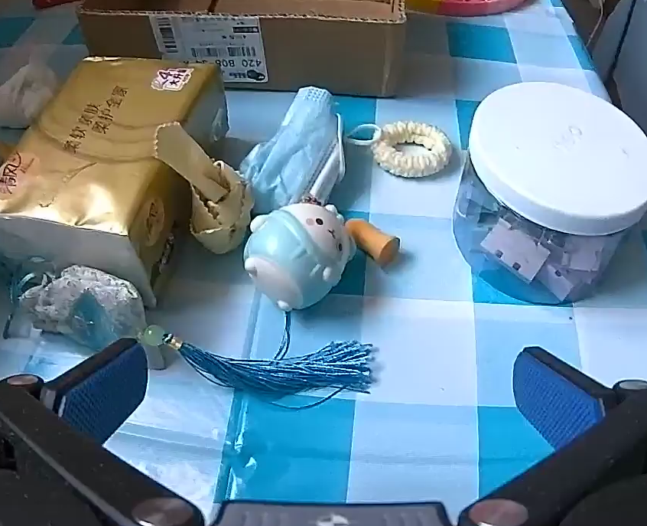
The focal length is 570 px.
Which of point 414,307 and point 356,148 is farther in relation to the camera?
point 356,148

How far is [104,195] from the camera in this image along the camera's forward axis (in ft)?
0.799

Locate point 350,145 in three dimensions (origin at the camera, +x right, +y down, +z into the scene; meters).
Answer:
(0.017, -0.073, 0.349)

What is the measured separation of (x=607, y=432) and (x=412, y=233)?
23.8 cm

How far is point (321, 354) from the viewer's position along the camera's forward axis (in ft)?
0.858

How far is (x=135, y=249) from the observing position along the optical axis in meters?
0.243

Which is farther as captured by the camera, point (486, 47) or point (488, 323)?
point (486, 47)

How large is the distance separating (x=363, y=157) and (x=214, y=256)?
11.2 cm

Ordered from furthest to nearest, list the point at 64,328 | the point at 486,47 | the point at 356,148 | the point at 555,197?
the point at 486,47
the point at 356,148
the point at 64,328
the point at 555,197

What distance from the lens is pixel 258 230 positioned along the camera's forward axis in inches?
10.21

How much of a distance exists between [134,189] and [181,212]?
0.043 m

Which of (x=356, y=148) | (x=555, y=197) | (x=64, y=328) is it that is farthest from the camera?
(x=356, y=148)

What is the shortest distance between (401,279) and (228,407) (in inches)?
4.25

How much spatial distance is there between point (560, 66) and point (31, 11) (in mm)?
497

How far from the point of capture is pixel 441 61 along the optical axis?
16.08 inches

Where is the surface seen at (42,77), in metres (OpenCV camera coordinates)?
(-0.201, -0.127, 0.354)

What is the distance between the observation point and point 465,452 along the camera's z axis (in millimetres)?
233

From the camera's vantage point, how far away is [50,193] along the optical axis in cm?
24.5

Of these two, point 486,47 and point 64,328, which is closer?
point 64,328

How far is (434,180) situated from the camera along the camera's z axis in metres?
0.331

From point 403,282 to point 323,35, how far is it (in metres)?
0.165

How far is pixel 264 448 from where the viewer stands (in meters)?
0.236

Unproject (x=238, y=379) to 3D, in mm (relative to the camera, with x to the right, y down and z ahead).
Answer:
(-38, 52, 249)
